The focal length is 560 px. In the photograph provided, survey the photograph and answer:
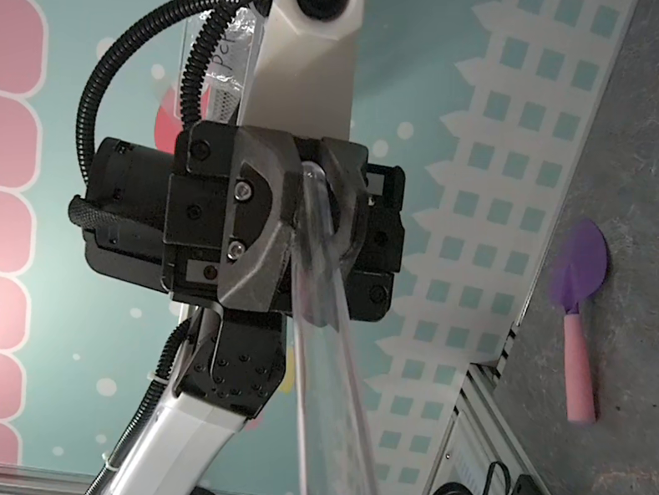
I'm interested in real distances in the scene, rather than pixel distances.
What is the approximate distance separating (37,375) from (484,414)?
0.619m

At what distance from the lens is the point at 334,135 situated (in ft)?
0.815

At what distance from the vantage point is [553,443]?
1.972 feet

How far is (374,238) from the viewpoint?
257 mm

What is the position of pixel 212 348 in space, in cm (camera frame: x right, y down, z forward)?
(-7.0, 5.8, 33.8)

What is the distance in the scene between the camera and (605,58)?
0.715m

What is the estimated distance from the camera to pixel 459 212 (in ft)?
2.488

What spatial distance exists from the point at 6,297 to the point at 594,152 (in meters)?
0.743

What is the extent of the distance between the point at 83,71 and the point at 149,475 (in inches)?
18.12

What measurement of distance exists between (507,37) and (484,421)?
0.466m

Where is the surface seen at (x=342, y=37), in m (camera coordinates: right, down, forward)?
(0.006, -0.077, 0.229)

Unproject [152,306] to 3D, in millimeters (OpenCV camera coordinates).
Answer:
(-237, 76, 756)

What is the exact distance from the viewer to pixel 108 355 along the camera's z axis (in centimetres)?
77.1

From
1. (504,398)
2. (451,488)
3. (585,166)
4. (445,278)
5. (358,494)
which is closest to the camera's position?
(358,494)

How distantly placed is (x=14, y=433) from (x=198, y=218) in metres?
0.725

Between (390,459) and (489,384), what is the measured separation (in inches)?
8.11

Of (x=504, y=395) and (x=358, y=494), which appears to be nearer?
(x=358, y=494)

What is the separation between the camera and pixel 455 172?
0.742 meters

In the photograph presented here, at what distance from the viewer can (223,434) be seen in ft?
1.216

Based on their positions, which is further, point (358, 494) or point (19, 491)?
point (19, 491)

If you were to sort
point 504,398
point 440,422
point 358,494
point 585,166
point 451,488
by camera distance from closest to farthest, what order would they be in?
point 358,494, point 451,488, point 585,166, point 504,398, point 440,422

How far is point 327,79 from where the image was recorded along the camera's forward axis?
23.7cm

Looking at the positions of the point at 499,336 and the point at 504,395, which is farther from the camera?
the point at 499,336
